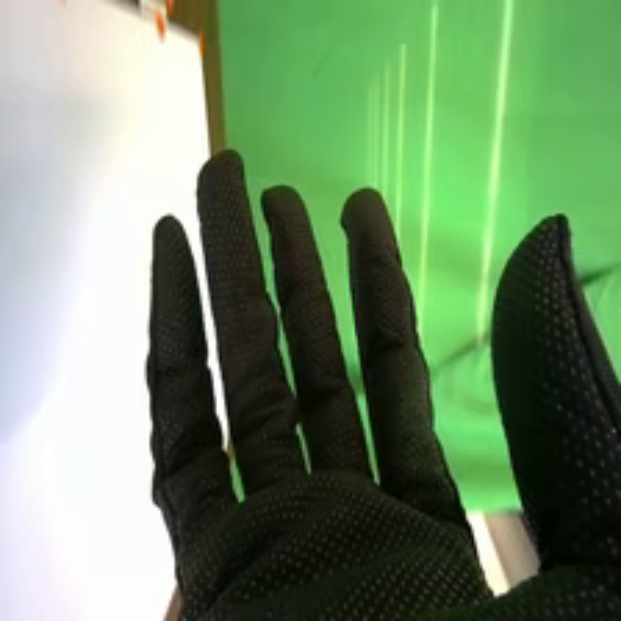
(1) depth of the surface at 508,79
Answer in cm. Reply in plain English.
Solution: Looking through the camera, the surface at 508,79 is about 64.2cm away.
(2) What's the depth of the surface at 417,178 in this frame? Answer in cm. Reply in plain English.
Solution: From the lens, the surface at 417,178 is about 68.3cm away.
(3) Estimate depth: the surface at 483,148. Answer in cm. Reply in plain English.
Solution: The distance from the camera to the surface at 483,148 is 67.0cm.
